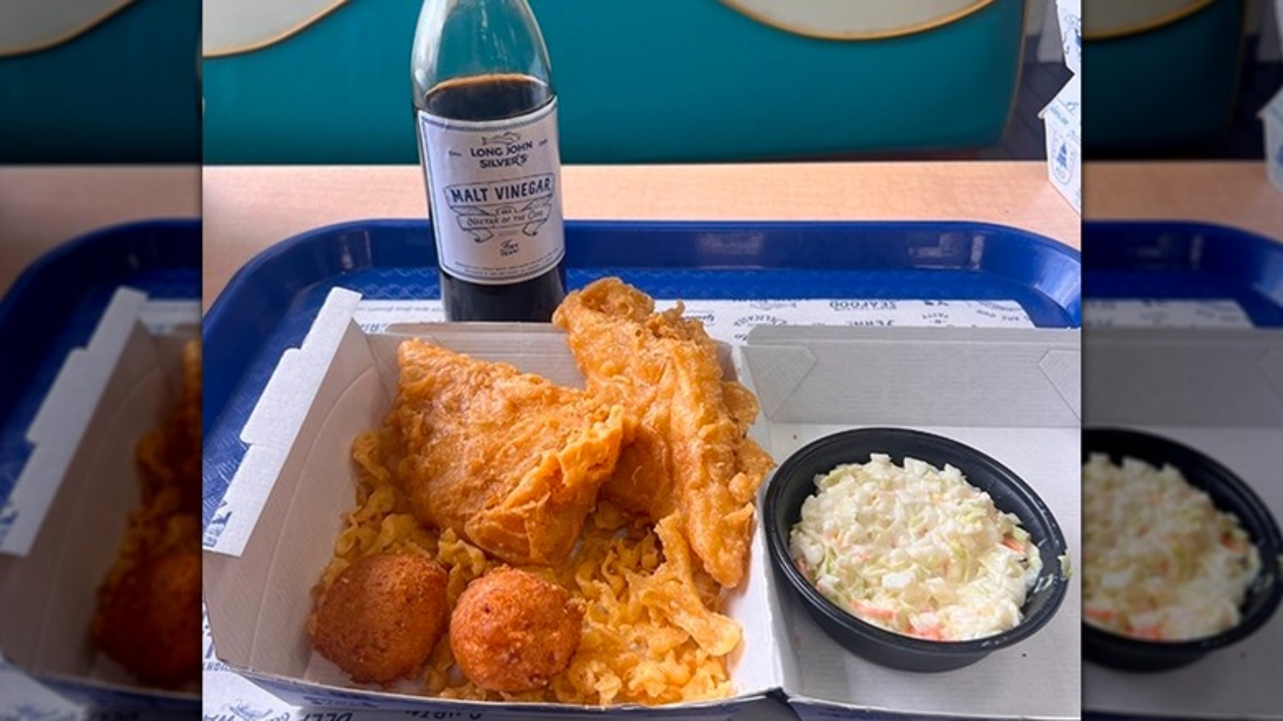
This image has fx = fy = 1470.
The scene depth at the blue plastic tray at <625, 254> is 69.7 cm.
In this image, the depth of the battered fish piece at <671, 420> is roughly 55.5 cm.
The distance from the black plastic bowl at <935, 455> to the battered fish piece at <671, 420> is 10.4 cm.
